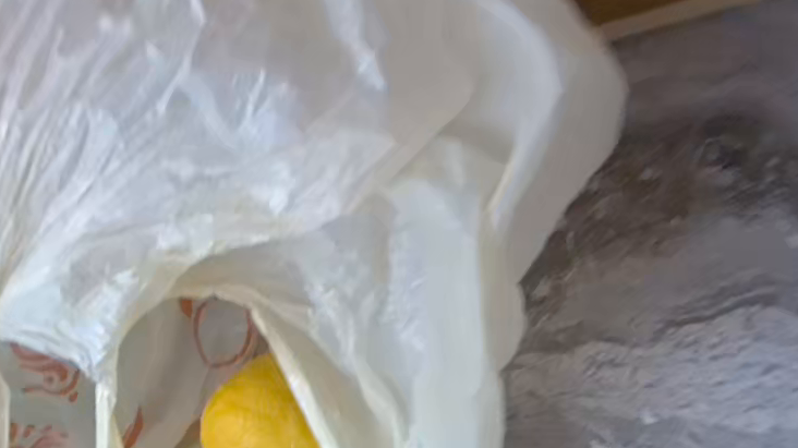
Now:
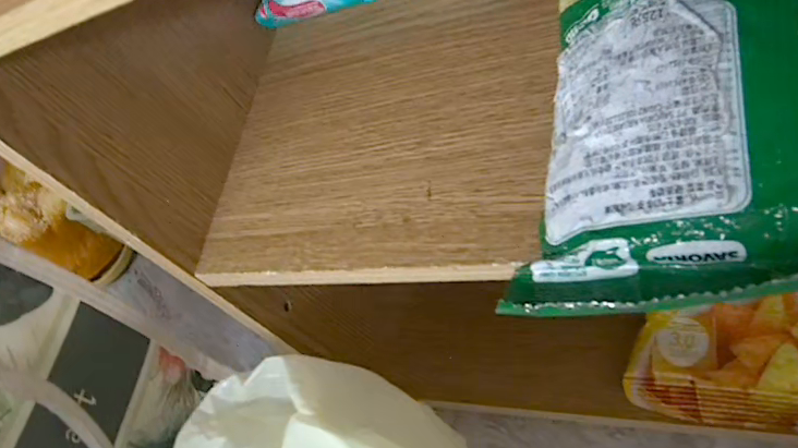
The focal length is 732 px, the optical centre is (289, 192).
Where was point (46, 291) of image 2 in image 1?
hidden
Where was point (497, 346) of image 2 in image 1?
out of view
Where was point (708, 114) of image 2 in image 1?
out of view
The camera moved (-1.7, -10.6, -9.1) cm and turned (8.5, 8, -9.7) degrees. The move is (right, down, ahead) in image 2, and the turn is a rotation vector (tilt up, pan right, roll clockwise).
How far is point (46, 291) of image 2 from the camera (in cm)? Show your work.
In image 1: hidden, so can't triangulate
Depth by eye ≈ 43.2 cm
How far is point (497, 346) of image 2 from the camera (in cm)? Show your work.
In image 1: out of view, so can't triangulate
Depth by eye ≈ 40.1 cm
